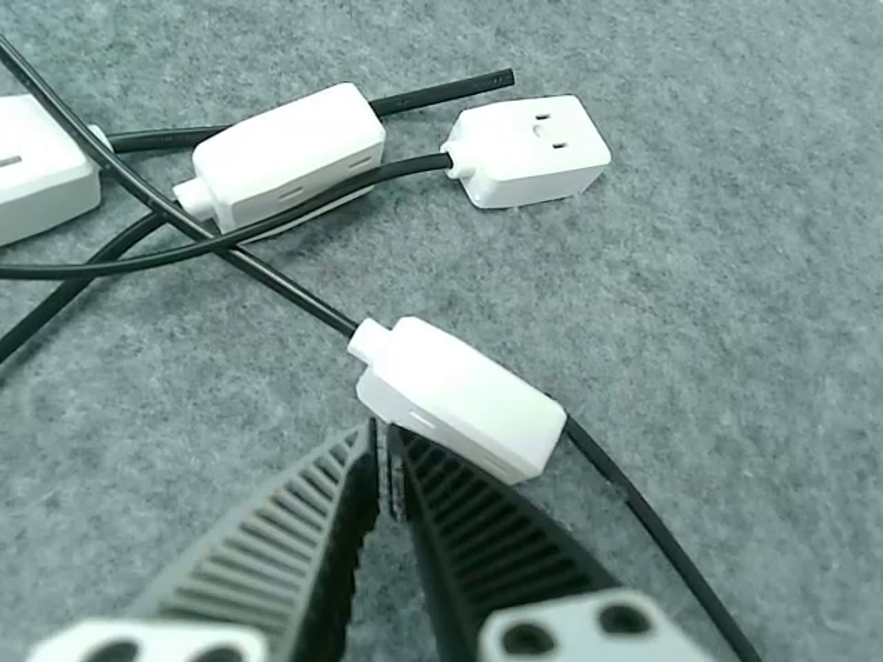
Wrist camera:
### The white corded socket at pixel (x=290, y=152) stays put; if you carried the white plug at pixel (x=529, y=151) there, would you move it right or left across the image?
Left

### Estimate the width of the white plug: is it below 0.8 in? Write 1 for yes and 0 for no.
0

